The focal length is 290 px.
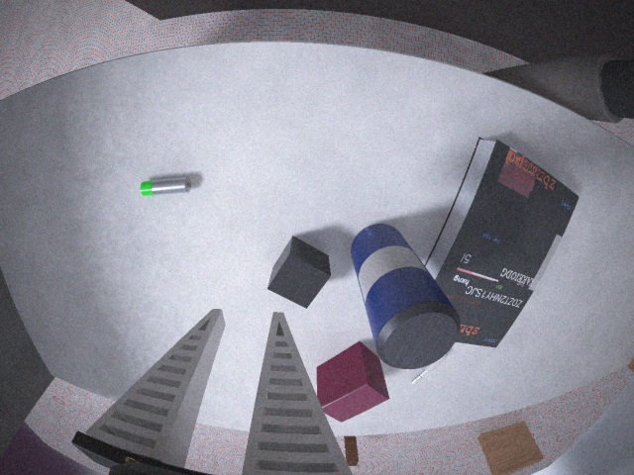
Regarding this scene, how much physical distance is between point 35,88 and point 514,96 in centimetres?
53.8

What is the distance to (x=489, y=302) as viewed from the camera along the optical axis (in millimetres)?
266

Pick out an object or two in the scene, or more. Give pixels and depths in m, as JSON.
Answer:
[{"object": "plug", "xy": [429, 369], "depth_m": 0.329}, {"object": "block", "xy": [351, 383], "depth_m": 0.272}, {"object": "can", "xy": [402, 300], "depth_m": 0.151}, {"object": "battery", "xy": [165, 186], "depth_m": 0.233}, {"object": "cube", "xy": [299, 272], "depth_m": 0.237}, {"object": "book", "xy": [498, 239], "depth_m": 0.238}]

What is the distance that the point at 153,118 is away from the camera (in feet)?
0.726

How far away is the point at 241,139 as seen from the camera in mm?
233

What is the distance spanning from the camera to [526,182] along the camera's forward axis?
217 millimetres

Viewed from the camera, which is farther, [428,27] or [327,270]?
[428,27]

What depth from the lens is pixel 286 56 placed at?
20.7 centimetres

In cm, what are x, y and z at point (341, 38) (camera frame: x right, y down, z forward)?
(7.7, -63.1, 75.5)

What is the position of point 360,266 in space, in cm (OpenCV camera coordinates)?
(3.4, 2.3, 22.2)

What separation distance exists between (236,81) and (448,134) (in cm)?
19.3

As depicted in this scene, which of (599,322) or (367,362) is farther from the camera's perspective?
(599,322)

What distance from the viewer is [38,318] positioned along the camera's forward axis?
31.9 cm

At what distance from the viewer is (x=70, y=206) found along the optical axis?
0.818ft

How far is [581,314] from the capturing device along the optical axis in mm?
328

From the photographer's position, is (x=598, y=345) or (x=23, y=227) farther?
(x=598, y=345)

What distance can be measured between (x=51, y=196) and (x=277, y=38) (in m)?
0.798

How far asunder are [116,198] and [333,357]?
1.004ft
